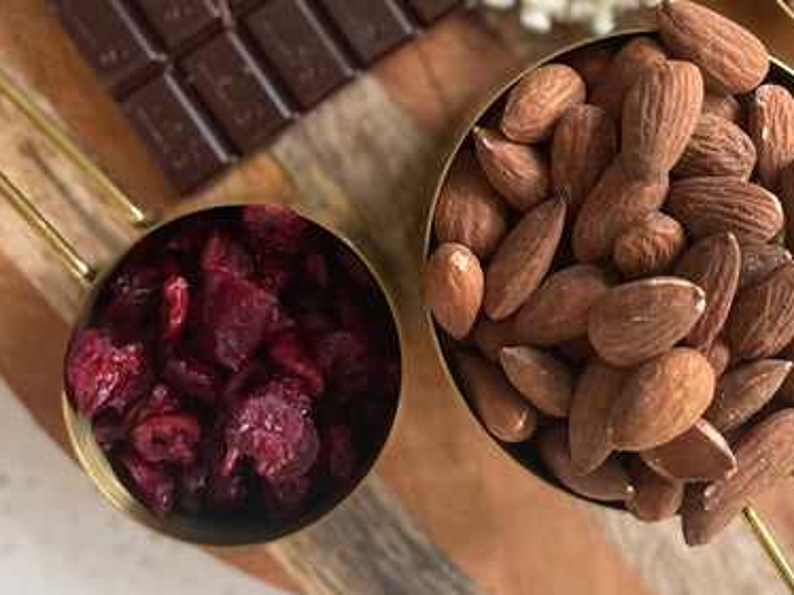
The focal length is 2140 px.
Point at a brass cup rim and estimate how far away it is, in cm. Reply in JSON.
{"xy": [561, 54], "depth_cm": 37.7}
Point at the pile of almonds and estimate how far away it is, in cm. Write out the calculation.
Position in the image: (667, 275)
Edges: (574, 49), (752, 496)
Apparent size = √((752 − 574)² + (496 − 49)²) = 481 px
Physical size ≈ 8.0 cm
Depth = focal length × physical size ÷ apparent size = 2140 × 8.0 ÷ 481 = 35.6 cm
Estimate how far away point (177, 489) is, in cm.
38.0
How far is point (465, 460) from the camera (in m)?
0.41
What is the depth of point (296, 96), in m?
0.40
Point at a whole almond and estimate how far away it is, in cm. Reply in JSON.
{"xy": [748, 474], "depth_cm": 35.2}
